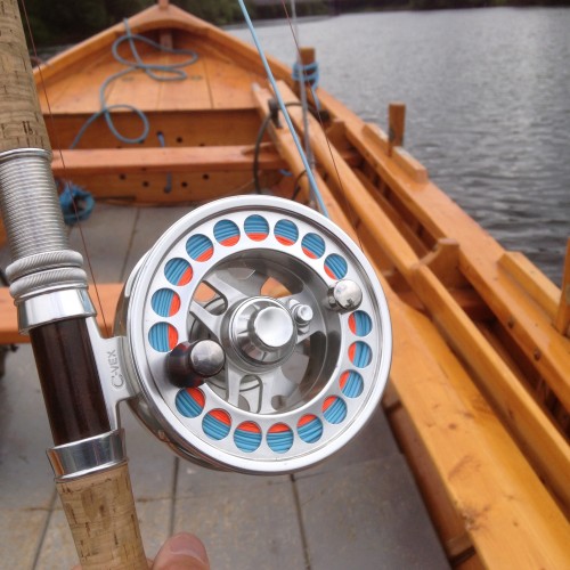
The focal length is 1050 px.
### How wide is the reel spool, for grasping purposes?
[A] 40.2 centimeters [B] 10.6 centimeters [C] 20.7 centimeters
[B] 10.6 centimeters

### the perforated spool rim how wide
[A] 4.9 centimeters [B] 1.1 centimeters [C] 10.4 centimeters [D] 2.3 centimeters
[C] 10.4 centimeters

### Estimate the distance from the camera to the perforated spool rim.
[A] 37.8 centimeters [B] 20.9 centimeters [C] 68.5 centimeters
[A] 37.8 centimeters

